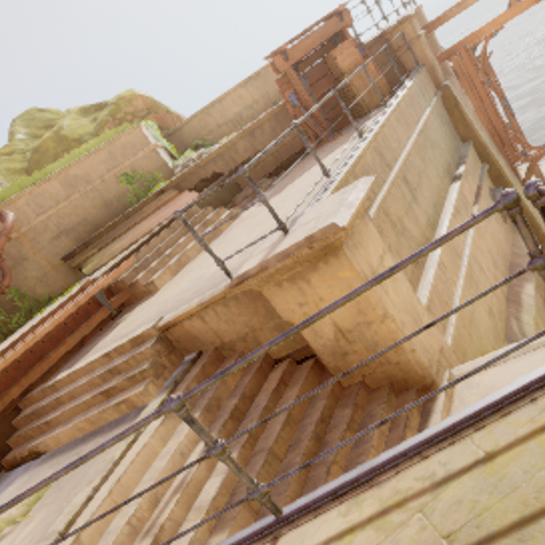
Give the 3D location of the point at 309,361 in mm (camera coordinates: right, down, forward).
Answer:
(501, 1173, 8353)

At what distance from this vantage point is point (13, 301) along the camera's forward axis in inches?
554

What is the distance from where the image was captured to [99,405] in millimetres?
8962

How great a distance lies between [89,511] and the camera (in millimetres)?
6422

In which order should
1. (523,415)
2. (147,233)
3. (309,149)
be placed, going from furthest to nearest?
(147,233)
(309,149)
(523,415)

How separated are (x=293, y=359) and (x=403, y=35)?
11.1 metres

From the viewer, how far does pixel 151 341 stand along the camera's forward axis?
891 centimetres

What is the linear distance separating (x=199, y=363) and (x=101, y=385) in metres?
1.52

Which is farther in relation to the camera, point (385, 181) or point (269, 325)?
point (385, 181)

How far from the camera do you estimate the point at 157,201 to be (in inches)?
610

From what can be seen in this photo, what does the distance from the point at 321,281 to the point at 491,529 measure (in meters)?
4.96

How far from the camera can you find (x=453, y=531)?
8.90ft

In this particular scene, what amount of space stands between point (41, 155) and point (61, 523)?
16.9 meters

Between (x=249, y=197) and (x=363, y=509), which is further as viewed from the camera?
(x=249, y=197)

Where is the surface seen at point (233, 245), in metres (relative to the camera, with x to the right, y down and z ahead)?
(-0.53, -0.35, 11.12)

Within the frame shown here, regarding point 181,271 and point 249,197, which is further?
point 249,197

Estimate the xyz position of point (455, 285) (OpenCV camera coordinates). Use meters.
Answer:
(3.26, 0.22, 11.18)

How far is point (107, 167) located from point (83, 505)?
1104 cm

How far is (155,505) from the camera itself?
6505 millimetres

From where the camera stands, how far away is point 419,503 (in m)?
3.06

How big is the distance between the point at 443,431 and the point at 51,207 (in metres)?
13.2

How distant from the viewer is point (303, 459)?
6.65 m

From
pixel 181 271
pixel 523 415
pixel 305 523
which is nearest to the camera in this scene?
pixel 523 415
